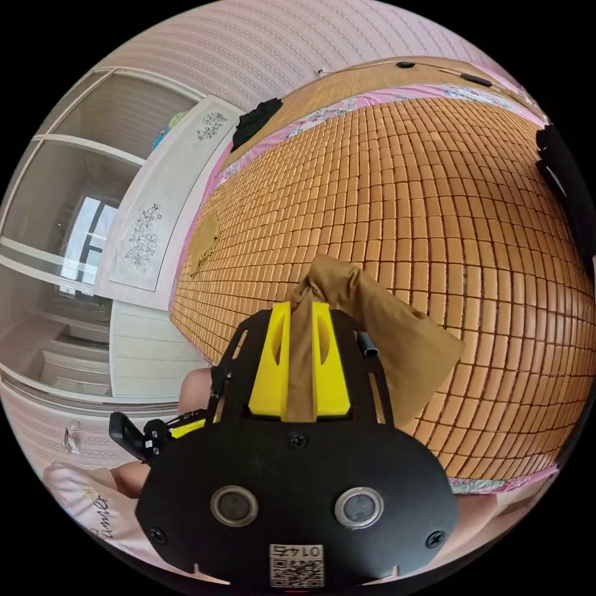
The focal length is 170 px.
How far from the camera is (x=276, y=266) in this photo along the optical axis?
33.2cm

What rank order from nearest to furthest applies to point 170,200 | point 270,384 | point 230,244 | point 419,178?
1. point 270,384
2. point 419,178
3. point 230,244
4. point 170,200

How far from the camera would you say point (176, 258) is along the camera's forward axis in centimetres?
89.4

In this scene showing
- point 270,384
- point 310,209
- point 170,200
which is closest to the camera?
point 270,384

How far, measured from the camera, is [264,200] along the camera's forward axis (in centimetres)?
42.1

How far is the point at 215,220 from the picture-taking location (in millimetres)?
605

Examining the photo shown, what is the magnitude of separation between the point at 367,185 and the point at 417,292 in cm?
20.4

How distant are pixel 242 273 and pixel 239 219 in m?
0.206

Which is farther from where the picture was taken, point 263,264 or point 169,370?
point 169,370

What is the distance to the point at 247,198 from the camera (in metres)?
0.483

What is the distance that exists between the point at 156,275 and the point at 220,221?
2.012 ft

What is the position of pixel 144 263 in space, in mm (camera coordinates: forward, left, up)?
(761, 897, 240)

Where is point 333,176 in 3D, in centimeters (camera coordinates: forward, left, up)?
(29.4, -7.0, 26.2)

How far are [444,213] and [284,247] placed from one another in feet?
0.928

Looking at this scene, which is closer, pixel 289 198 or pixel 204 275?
pixel 289 198

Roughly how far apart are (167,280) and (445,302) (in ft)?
3.999

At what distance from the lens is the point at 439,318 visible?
15.8 centimetres

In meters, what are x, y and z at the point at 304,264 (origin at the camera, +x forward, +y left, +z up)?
(0.291, -0.009, 0.068)

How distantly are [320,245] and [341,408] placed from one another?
0.876ft

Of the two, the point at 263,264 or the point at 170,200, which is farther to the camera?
the point at 170,200

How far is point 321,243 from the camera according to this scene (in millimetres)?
284

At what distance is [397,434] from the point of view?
0.142 feet

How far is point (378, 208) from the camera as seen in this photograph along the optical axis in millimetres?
229
